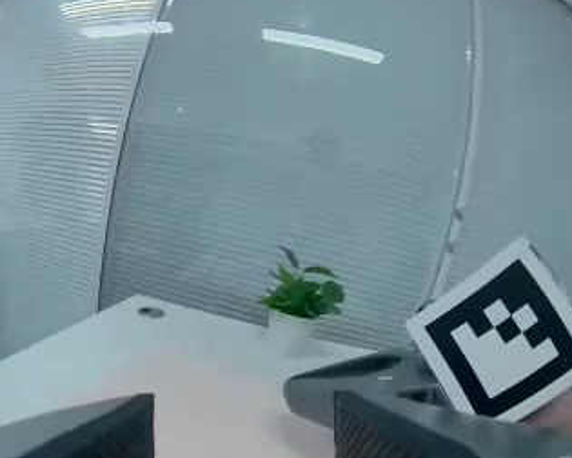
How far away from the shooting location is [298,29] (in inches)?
31.78

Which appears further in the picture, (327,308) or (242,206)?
(242,206)

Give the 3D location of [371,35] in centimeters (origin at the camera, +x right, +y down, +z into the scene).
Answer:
(29.0, -63.2, 81.4)

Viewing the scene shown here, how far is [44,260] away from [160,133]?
0.649 metres

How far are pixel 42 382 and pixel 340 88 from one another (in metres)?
0.982

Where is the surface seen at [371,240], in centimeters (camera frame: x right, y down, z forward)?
(25.9, 3.3, 82.9)

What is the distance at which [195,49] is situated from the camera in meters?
0.799

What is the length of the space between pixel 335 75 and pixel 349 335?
0.811 m

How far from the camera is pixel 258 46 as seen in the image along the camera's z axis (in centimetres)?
80.4

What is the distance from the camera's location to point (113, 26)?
782 mm

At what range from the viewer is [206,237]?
2.667ft

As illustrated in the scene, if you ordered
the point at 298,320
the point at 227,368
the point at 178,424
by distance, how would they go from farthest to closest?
the point at 298,320 > the point at 227,368 > the point at 178,424

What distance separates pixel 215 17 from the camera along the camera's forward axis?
2.618ft

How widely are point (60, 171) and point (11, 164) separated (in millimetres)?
291

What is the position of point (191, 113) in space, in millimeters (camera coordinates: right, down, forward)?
(-284, -367, 803)

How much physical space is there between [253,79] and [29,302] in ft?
3.873

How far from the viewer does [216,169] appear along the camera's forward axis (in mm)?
810

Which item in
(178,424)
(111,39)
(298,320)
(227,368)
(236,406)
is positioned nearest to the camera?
(178,424)

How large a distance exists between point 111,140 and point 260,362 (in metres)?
0.820

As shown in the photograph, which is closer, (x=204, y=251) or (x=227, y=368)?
(x=227, y=368)

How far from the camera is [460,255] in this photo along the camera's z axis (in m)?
0.842

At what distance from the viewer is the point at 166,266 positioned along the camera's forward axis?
0.810 meters
